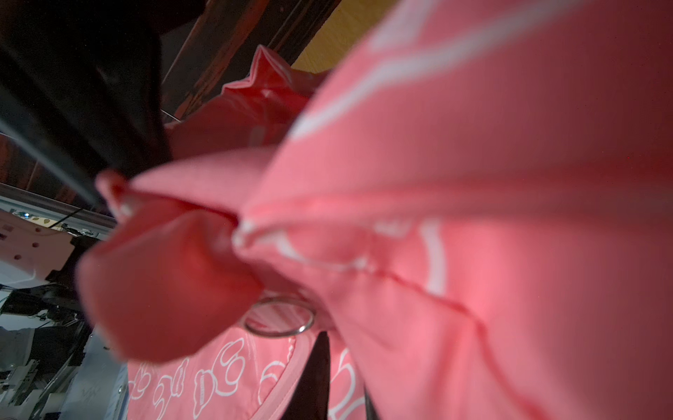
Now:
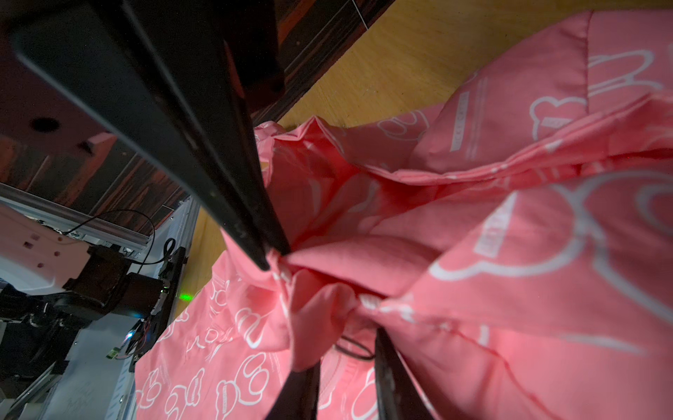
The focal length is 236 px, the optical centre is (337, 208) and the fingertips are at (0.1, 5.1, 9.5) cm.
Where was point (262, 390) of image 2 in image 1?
[237, 379]
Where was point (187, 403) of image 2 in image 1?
[172, 394]
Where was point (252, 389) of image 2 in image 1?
[229, 378]
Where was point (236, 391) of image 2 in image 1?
[213, 381]
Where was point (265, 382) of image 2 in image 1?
[241, 371]
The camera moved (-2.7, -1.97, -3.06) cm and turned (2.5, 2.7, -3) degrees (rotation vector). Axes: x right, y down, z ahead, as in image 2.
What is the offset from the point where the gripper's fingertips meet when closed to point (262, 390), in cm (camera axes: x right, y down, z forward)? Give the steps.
Same point in image 1: (237, 379)
Lens distortion: small
Corrected for the turn = (237, 379) rotated by (-2.5, -2.7, 3) degrees = (210, 393)
Shift in x = 210 - 262 = -52 px
Pixels from centre = 210 - 337 = -127 px
Depth = (focal length * move right - pixels from centre * move ahead) / shift = (236 * (-2.7) - (-127) * (-3.06)) / (-52) = (-637.2 - 388.62) / (-52) = -1025.82 / (-52) = 19.7 cm
Right of the camera ≈ -6.4 cm
Down from the camera ≈ 14.2 cm
From the fingertips = (right, down, depth) - fingertips = (-6.4, 14.2, 19.7) - (0.1, 5.1, 9.5) = (-6.5, 9.1, 10.2) cm
Between the fingers? no
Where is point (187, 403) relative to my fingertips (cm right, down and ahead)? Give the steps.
Same point in image 1: (172, 394)
Lens distortion: small
Corrected for the turn = (172, 394) rotated by (-2.5, -2.7, 3) degrees = (138, 409)
Shift in x = 138 - 187 = -49 px
Pixels from centre = 138 - 337 = -199 px
Depth = (focal length * move right - pixels from centre * move ahead) / shift = (236 * (-2.7) - (-199) * (-3.06)) / (-49) = (-637.2 - 608.94) / (-49) = -1246.14 / (-49) = 25.4 cm
Right of the camera ≈ -16.2 cm
Down from the camera ≈ 19.6 cm
From the fingertips = (right, down, depth) - fingertips = (-16.2, 19.6, 25.4) - (0.1, 5.1, 9.5) = (-16.3, 14.5, 15.9) cm
Between the fingers? no
